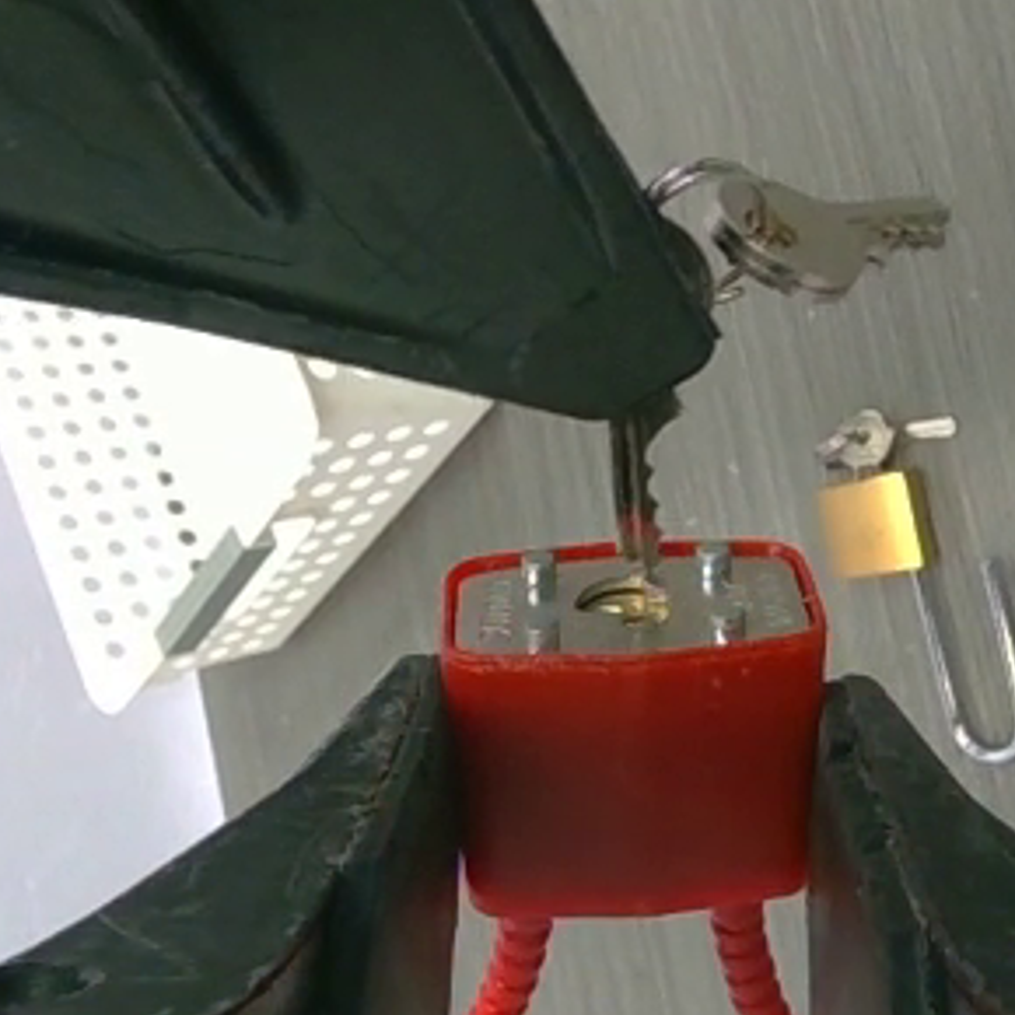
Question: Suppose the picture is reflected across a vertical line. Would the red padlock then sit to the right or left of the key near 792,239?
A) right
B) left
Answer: A)

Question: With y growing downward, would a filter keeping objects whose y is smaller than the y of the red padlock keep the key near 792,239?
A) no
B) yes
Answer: B)

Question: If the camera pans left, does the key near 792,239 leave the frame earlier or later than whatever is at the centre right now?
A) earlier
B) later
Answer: A)

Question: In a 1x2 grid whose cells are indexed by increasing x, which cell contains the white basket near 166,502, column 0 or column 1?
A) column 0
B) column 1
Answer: A)

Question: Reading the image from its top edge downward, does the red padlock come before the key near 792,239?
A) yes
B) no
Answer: B)

